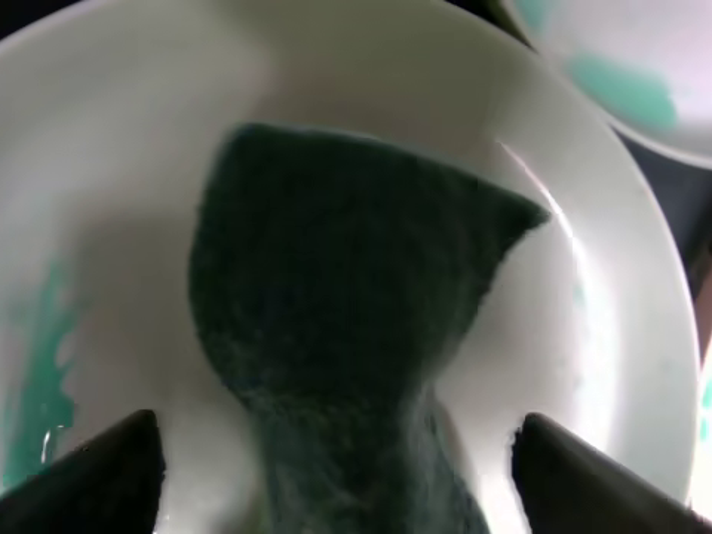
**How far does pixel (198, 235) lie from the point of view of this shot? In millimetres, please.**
96 mm.

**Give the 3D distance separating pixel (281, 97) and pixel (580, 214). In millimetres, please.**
Looks like 74 mm.

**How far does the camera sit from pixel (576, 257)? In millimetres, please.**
About 119 mm.

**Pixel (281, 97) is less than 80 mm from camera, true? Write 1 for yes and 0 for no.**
0

